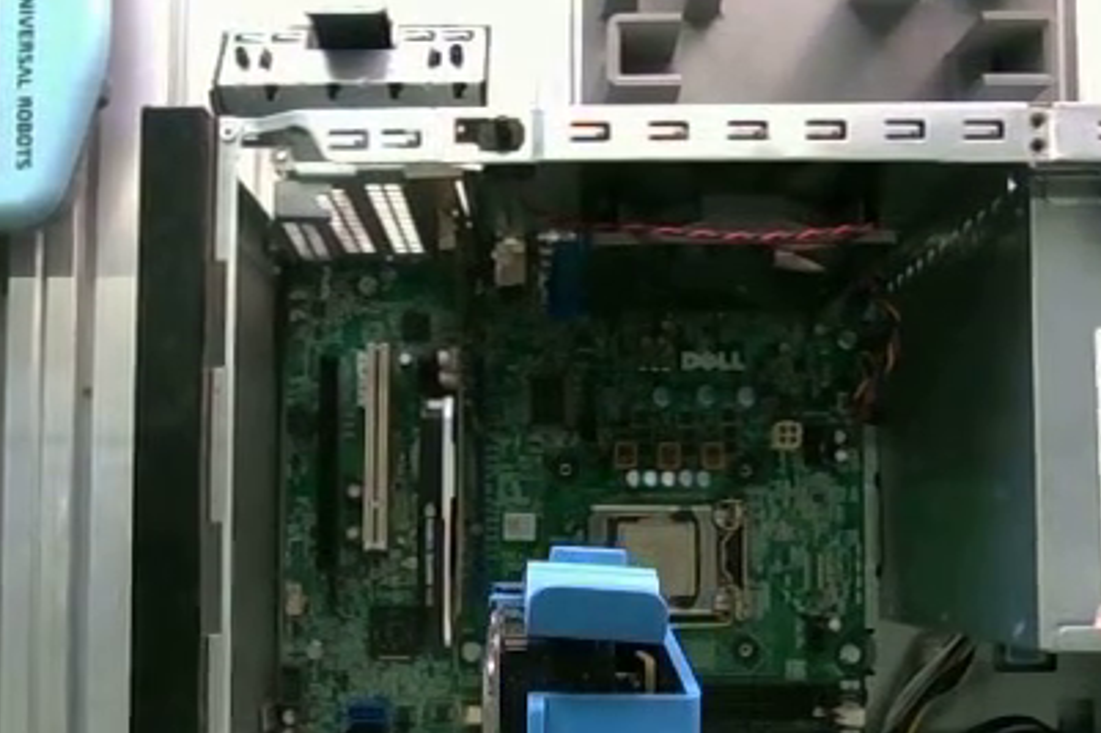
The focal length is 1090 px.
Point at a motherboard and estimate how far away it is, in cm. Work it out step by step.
Pixel: (509, 413)
Edges: (285, 540), (867, 545)
Size in the image = √((867 − 285)² + (545 − 540)²) = 582 px
Physical size ≈ 24.3 cm
Distance = focal length × physical size / size in the image = 1090 × 24.3 / 582 = 45.5 cm
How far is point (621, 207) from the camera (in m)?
0.32
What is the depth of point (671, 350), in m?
0.46
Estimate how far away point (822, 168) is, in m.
0.30
